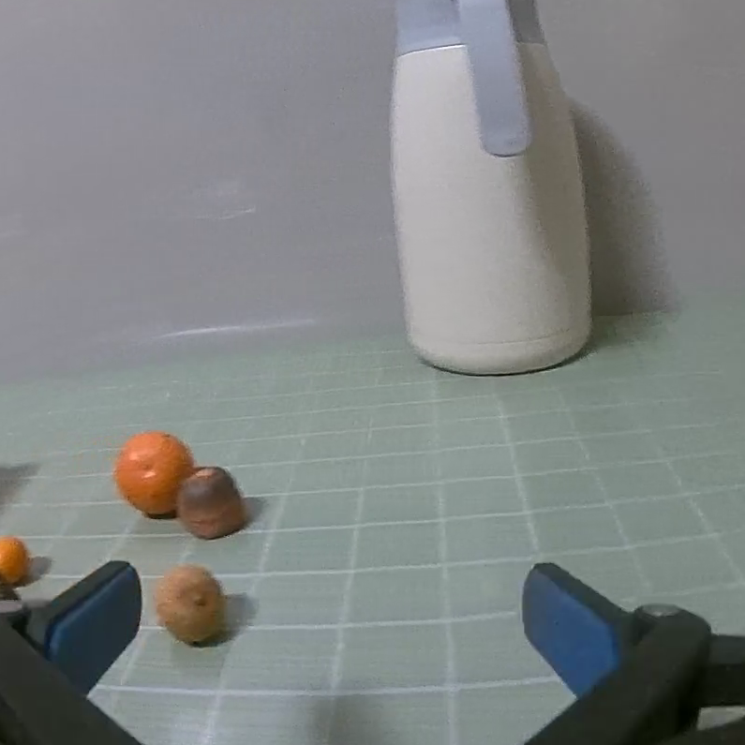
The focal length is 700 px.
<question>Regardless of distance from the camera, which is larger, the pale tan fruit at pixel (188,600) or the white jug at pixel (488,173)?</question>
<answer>the white jug</answer>
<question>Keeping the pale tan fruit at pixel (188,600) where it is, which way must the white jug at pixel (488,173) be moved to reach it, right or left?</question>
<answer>left</answer>
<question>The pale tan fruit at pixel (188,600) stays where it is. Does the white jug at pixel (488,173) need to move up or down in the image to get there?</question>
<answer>down</answer>
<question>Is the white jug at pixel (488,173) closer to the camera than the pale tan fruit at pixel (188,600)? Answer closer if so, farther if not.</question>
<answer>farther</answer>
